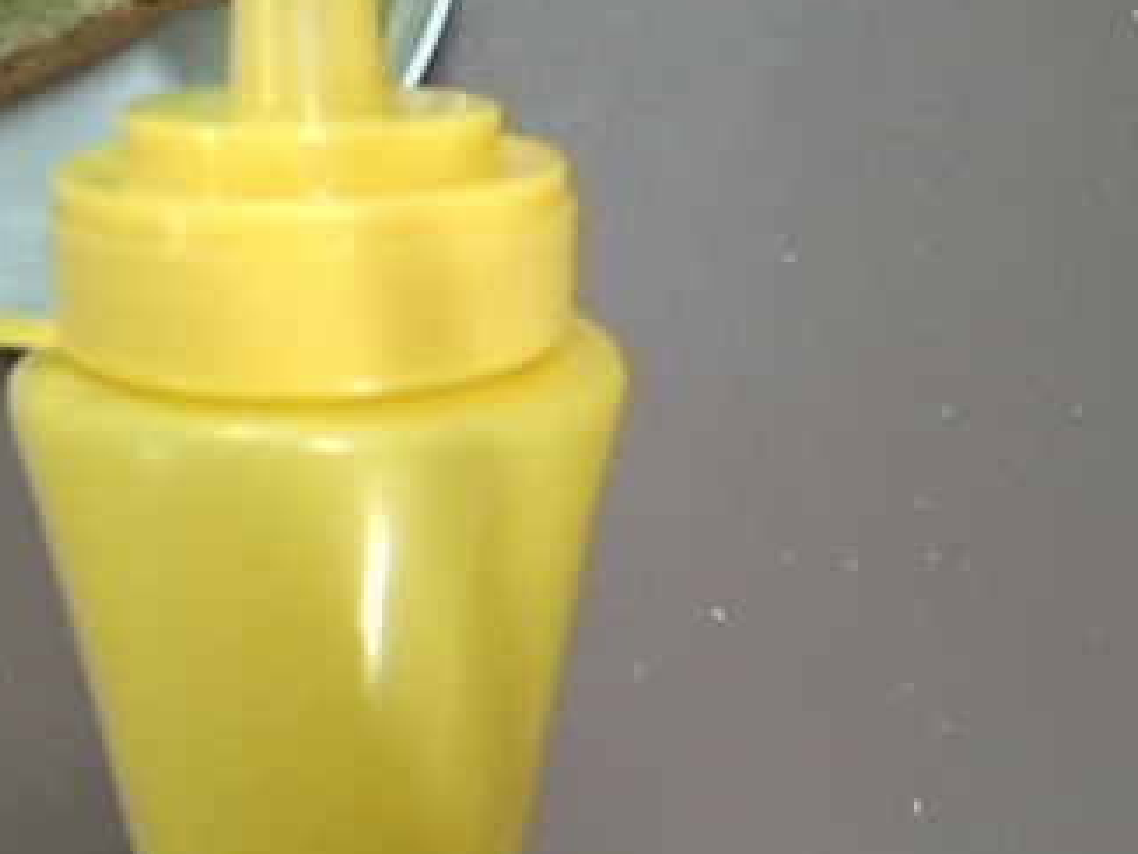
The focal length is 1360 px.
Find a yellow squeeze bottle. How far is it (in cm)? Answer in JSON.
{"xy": [313, 428], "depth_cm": 8.3}
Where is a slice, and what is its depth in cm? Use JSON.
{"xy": [1, 8], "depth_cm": 29.2}
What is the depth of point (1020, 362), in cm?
32.5
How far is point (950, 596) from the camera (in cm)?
32.9
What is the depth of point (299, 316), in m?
0.082
